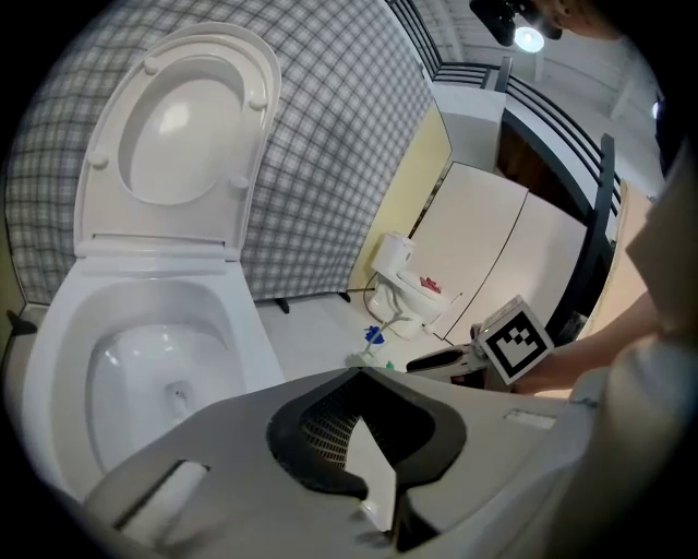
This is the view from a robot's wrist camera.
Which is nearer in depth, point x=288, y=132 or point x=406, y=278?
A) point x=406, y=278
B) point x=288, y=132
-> B
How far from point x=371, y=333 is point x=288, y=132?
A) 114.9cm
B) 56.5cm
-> A
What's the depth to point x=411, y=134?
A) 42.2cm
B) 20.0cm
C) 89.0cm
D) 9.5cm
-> C
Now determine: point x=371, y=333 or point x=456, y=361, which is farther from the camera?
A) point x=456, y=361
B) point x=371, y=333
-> B
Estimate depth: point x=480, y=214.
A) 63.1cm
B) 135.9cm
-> B
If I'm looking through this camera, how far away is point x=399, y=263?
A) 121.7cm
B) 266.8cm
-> A
